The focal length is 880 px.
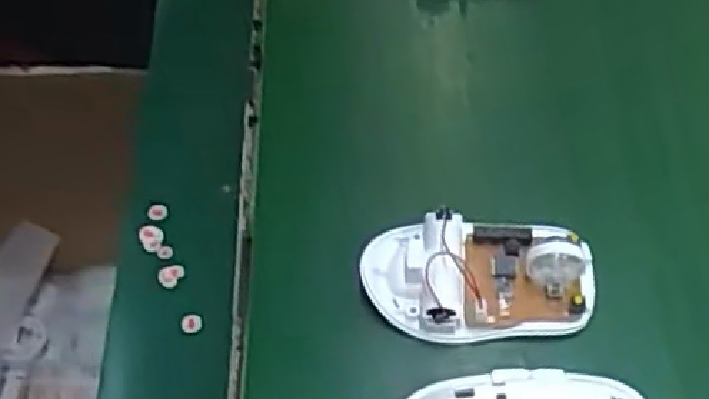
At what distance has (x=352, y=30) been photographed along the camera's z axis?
1.670 feet

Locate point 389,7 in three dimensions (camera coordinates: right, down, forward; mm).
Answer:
(21, -104, 496)

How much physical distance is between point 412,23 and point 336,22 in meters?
0.05

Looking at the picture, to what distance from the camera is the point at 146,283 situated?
39.0cm

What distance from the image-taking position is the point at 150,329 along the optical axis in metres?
0.38

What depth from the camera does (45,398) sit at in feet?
1.91

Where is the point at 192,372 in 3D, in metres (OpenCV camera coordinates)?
(-0.064, 0.070, 0.365)

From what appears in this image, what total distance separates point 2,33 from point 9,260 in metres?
0.27

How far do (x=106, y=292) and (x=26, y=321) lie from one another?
0.08 m

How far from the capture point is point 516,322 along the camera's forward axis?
0.36 meters

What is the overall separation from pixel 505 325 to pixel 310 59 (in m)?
0.22

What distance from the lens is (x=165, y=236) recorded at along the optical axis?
40.2cm

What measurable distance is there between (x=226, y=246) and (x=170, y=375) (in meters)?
0.06

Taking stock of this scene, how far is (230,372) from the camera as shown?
36.3 cm

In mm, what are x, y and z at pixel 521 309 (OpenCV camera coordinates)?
(70, 46, 360)

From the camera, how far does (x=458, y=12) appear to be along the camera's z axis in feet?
1.59

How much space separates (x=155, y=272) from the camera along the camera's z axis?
391 mm

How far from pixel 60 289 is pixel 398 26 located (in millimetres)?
681
